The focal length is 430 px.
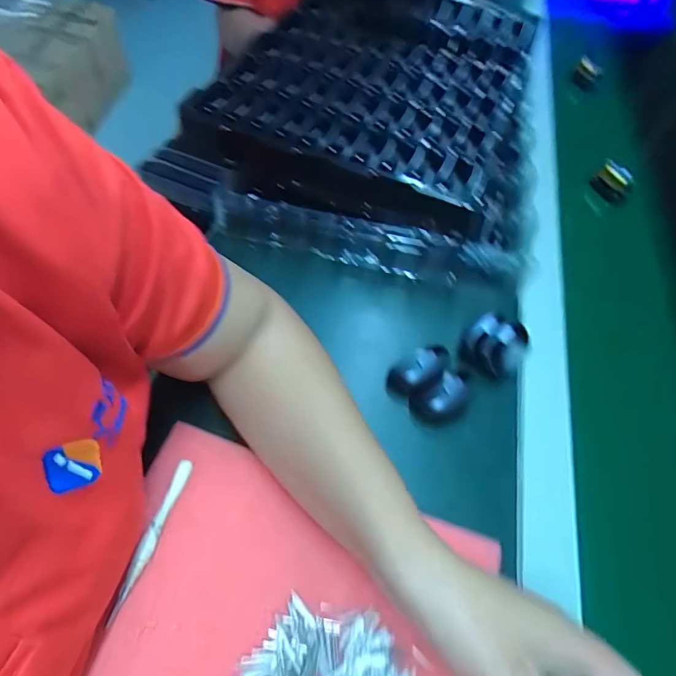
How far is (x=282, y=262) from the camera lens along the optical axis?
48.3 centimetres

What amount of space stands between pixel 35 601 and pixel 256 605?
139 mm

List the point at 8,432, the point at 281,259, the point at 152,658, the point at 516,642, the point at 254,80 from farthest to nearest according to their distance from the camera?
the point at 254,80 > the point at 281,259 > the point at 152,658 > the point at 516,642 > the point at 8,432

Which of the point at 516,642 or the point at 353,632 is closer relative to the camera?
the point at 516,642

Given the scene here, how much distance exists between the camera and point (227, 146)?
0.45 m

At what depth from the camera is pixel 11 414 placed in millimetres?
168

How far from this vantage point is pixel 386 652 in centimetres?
27.8

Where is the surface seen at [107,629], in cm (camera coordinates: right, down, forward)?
(-14.6, 18.3, 26.3)

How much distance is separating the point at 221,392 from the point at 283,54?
19.45 inches

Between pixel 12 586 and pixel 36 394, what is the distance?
8.5cm

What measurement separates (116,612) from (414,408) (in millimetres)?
266

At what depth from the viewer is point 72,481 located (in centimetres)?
19.7

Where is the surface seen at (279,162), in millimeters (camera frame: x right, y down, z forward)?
(-63, -184, 448)

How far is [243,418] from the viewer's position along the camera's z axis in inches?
12.68

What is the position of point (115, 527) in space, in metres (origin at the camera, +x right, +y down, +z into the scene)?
(-0.123, 0.103, 0.229)

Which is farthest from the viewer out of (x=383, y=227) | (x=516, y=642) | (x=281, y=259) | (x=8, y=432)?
(x=281, y=259)

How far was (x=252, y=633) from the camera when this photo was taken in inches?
10.81

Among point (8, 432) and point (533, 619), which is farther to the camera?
point (533, 619)

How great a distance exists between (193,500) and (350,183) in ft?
1.06

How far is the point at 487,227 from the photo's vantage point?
49.7 centimetres

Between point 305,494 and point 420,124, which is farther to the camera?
point 420,124

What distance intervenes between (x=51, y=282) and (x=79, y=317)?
0.02m

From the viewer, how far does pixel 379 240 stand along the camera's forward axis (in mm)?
440
